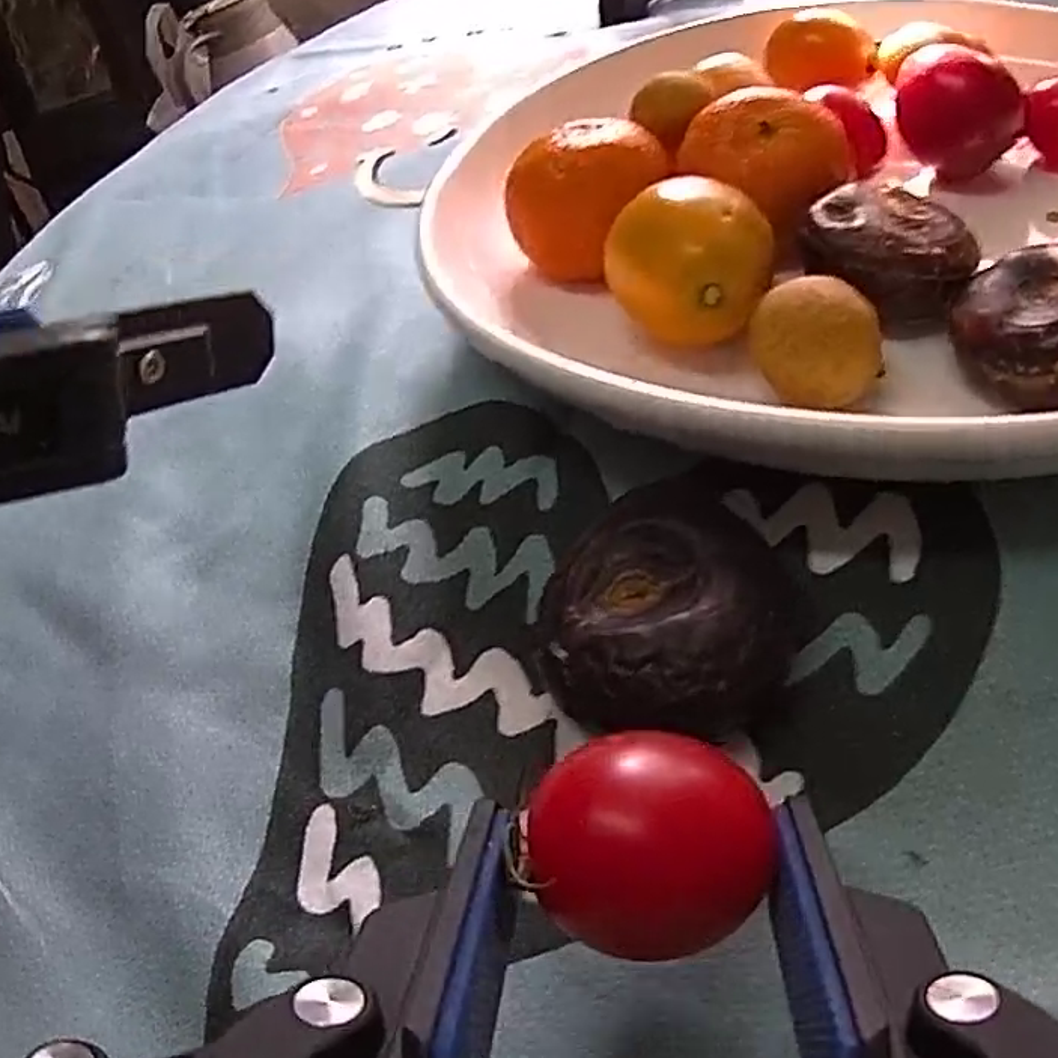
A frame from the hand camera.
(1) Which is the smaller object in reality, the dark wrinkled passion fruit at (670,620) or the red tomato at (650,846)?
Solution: red tomato
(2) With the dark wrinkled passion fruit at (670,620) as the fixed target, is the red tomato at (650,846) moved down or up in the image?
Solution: up
